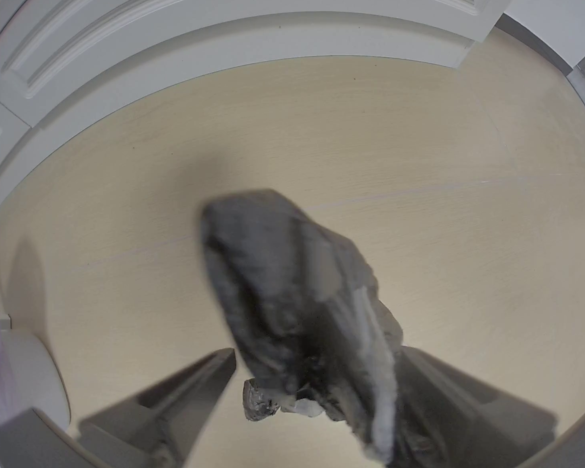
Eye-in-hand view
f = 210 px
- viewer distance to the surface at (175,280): 19.8 cm
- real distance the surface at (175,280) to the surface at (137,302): 5.7 cm
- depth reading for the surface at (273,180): 22.0 cm
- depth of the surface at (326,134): 23.4 cm
